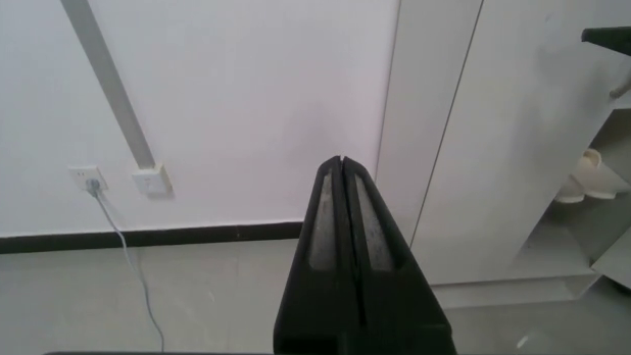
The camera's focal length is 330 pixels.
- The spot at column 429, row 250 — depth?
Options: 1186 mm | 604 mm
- 604 mm
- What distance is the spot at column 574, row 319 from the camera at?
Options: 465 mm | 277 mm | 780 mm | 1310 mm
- 780 mm
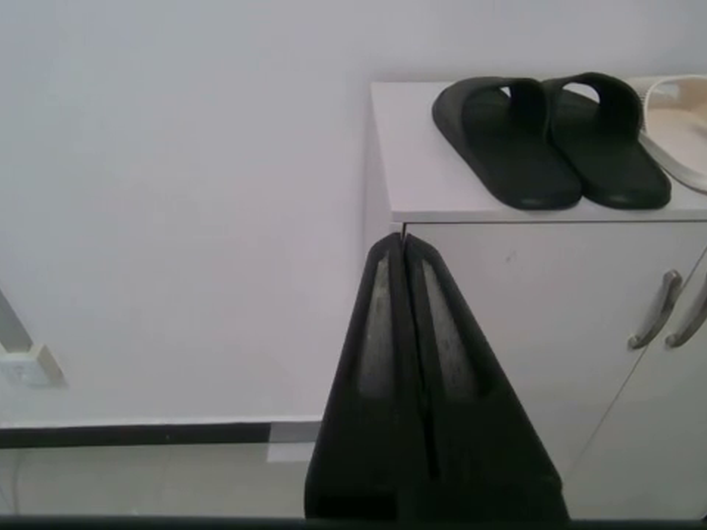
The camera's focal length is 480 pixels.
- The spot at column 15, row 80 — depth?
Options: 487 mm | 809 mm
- 487 mm
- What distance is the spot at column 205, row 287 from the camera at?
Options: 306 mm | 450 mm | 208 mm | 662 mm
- 662 mm
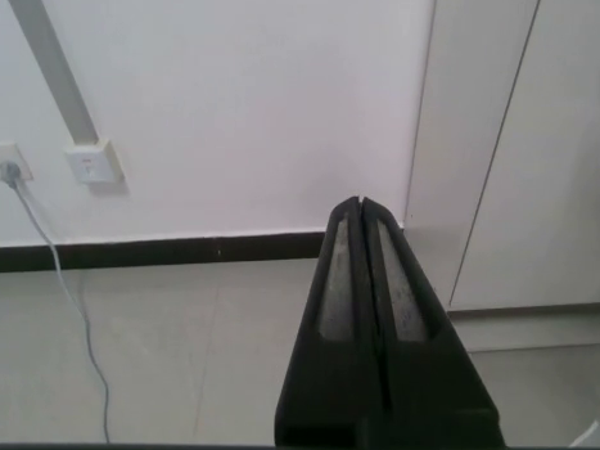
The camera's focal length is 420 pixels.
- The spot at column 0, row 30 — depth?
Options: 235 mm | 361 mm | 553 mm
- 553 mm
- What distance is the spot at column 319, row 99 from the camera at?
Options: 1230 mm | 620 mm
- 620 mm
